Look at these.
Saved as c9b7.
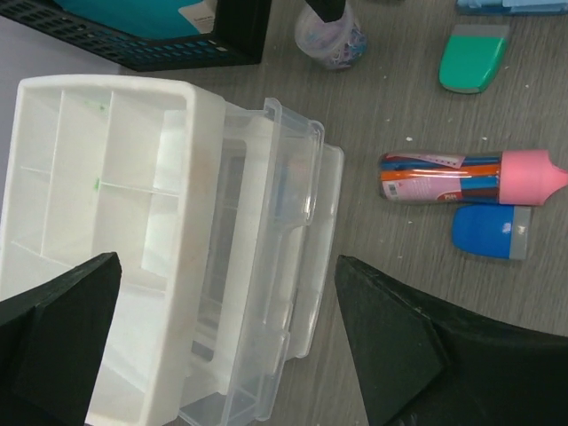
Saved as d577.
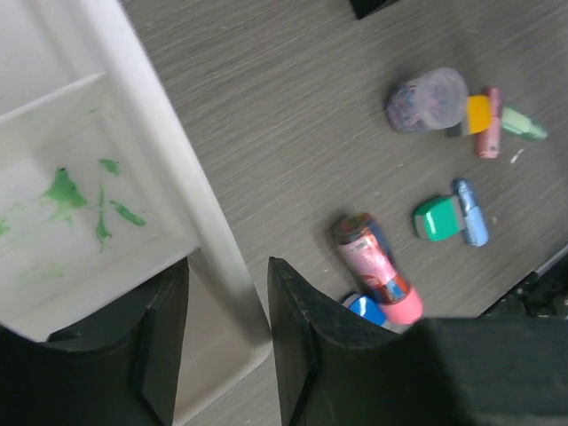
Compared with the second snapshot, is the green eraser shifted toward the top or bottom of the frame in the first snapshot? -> top
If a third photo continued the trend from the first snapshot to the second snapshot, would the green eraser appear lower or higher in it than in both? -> lower
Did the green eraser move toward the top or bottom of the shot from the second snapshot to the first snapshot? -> top
